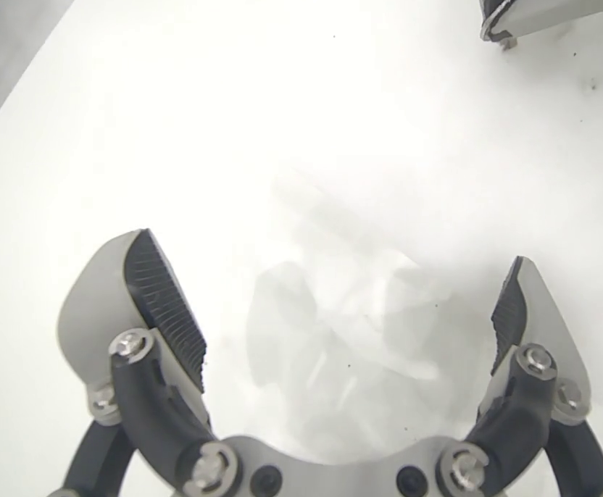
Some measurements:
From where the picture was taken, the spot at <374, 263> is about 150 mm away.
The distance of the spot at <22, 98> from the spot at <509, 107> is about 349 mm.
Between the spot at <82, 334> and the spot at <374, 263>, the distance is 106 mm.
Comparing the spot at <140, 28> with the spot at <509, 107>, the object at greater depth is the spot at <140, 28>.
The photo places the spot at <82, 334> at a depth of 84 mm.
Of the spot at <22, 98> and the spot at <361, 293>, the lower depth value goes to the spot at <361, 293>.
